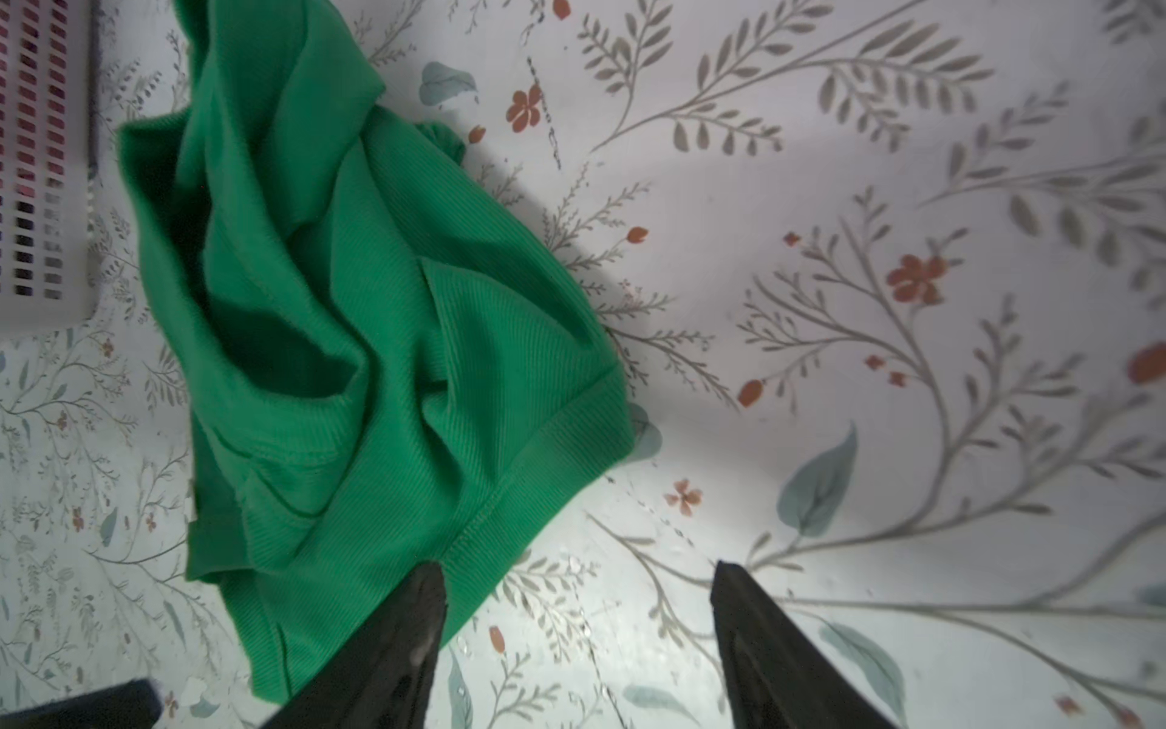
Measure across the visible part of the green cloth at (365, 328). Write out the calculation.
Actual size: about 14.4 cm
Opposite edges: (177, 358), (584, 294)
Apparent size = sqrt((584 - 177)^2 + (358 - 294)^2) = 412 px
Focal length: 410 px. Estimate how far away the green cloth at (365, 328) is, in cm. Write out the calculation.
Distance = focal length * actual size / apparent size = 410 * 14.4 / 412 = 14.3 cm
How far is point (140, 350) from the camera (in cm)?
28.1
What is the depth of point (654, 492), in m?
0.138
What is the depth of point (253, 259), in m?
0.136
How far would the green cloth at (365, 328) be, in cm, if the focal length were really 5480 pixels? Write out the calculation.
Distance = focal length * actual size / apparent size = 5480 * 14.4 / 412 = 191.5 cm
